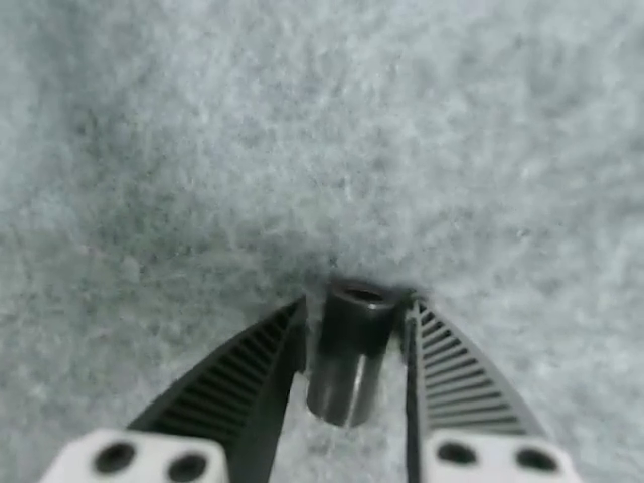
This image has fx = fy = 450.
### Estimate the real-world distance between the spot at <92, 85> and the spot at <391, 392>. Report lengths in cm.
13.5cm

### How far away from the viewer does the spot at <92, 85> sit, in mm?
147mm

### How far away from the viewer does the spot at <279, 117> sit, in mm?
133mm

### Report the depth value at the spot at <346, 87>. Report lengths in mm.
128mm

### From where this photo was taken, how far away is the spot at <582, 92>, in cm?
11.4cm

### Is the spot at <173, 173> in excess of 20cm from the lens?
no

